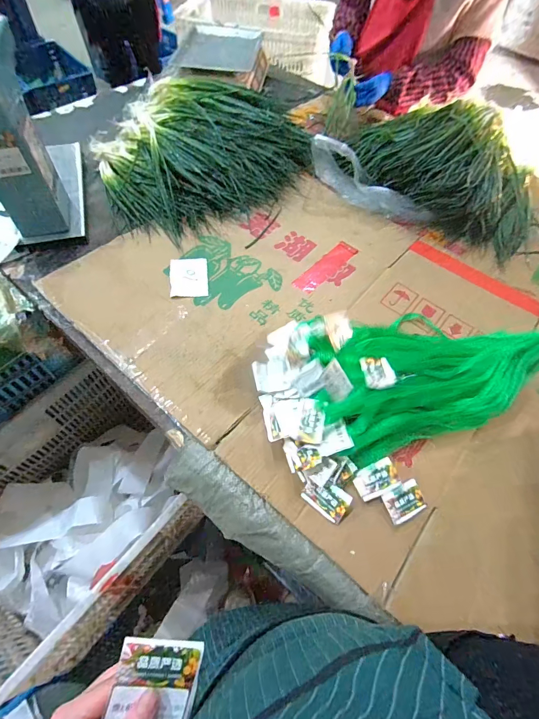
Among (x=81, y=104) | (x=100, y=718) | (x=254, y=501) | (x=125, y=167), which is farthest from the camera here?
(x=81, y=104)

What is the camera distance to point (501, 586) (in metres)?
0.452

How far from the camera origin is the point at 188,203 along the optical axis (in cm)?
78.8

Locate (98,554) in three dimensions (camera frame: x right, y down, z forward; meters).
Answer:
(-0.377, 0.431, 0.773)

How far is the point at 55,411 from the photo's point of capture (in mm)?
858

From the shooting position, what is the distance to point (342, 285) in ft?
2.333

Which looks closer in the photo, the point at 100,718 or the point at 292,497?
the point at 100,718

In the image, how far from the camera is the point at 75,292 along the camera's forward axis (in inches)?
25.88

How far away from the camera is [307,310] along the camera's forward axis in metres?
0.676

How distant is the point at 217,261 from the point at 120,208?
0.278 m

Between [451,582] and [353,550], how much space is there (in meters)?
0.127

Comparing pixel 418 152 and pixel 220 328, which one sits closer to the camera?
pixel 220 328

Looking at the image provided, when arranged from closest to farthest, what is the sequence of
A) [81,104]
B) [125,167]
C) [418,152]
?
[418,152] < [125,167] < [81,104]

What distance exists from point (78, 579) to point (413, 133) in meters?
1.239

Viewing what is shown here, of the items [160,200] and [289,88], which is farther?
[289,88]

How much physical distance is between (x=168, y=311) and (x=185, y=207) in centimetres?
27.7

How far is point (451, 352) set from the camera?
0.605 metres

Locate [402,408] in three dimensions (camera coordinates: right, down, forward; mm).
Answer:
(203, 75, 536)

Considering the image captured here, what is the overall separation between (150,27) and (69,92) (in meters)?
0.646

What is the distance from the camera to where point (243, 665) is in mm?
317

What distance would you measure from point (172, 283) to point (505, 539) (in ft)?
2.271

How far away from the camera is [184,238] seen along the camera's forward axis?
2.517ft

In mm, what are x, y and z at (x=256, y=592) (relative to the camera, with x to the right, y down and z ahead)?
(-39, 722, 1089)
